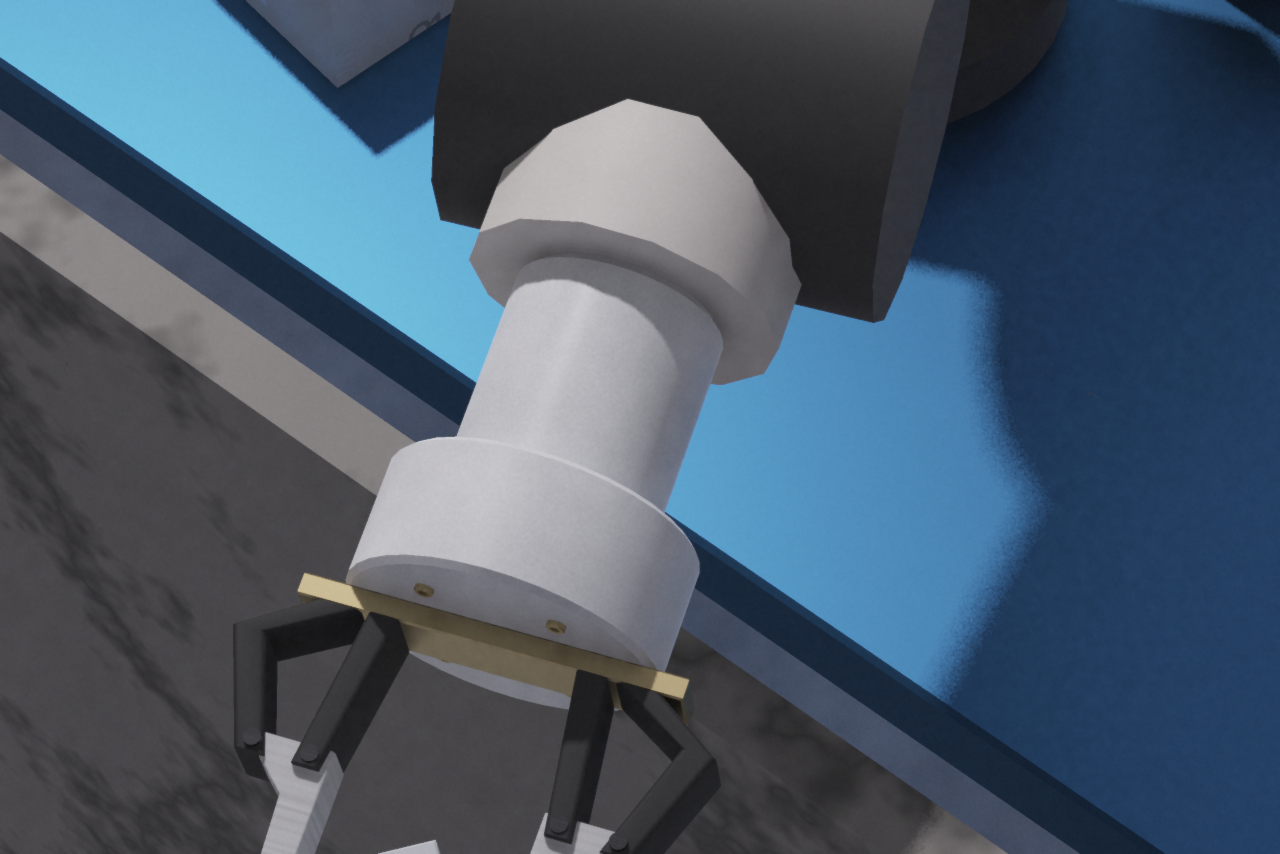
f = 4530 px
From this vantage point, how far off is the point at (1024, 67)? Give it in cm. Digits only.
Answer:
146
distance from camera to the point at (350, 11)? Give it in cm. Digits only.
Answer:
144
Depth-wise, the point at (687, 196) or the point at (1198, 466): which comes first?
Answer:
point at (687, 196)
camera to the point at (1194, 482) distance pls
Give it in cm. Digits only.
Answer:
139
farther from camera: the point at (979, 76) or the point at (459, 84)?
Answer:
point at (979, 76)
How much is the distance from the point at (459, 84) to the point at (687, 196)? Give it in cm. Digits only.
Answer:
7
